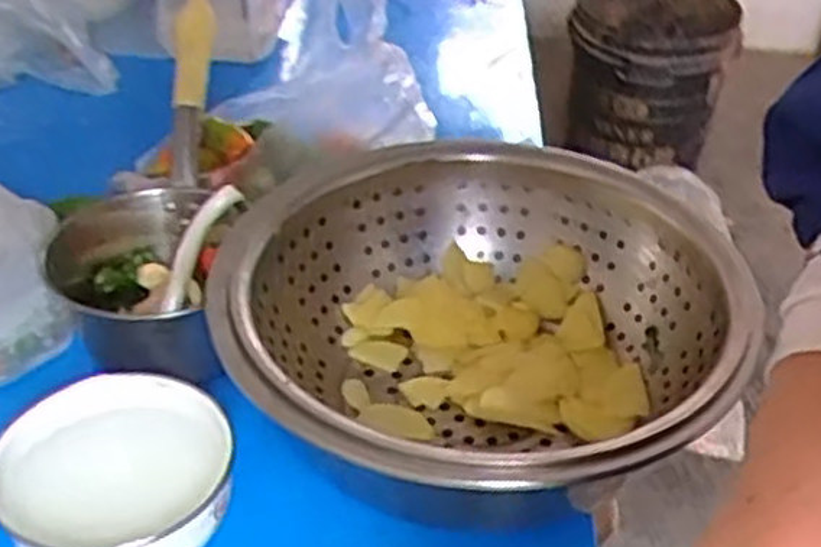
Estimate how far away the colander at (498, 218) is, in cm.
68.8
